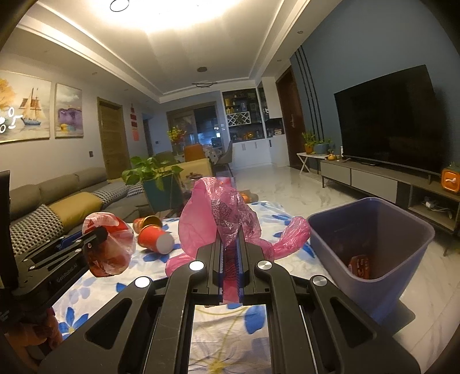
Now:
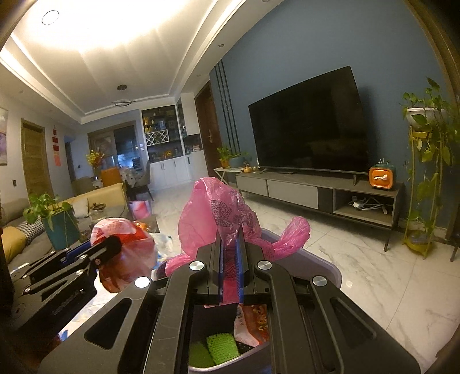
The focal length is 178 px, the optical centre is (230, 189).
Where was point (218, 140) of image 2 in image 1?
[301, 126]
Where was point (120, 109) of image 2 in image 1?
[200, 90]
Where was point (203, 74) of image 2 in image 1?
[284, 59]
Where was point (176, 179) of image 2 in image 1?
[256, 160]
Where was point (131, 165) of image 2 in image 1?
[210, 144]
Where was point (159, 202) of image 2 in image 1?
[240, 181]
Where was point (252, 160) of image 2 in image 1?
[335, 148]
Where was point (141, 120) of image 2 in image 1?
[222, 102]
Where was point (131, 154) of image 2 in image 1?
[210, 133]
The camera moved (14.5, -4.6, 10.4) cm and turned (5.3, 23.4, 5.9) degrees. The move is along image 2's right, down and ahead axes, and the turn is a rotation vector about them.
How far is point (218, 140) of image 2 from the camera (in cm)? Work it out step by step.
Same point in image 1: (301, 126)
Lens distortion: too large to triangulate
Estimated depth ≈ 363.2 cm
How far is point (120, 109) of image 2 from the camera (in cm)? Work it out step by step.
Same point in image 1: (200, 90)
Lens distortion: too large to triangulate
Estimated depth ≈ 377.6 cm
